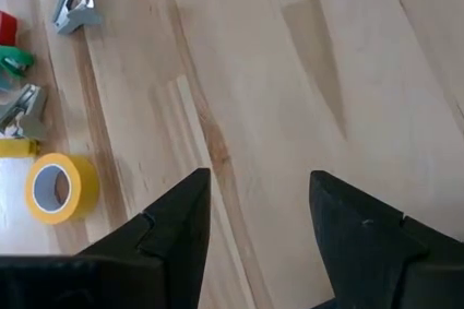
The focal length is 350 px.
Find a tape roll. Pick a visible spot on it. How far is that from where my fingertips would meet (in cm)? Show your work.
Where the fingertips would meet: at (260, 191), depth ≈ 11.0 cm
Tape roll: at (54, 212), depth ≈ 30.1 cm
Ahead = object depth - fingertip depth = 30.1 - 11.0 = 19.1 cm
Right of the fingertips ≈ -15.8 cm
Down from the fingertips ≈ 5.1 cm
Distance = √(ahead² + right² + down²) = √(19.1² + (-15.8)² + 5.1²) = 25.3 cm
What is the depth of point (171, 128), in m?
0.31
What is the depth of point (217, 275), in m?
0.28
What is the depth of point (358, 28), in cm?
27.1
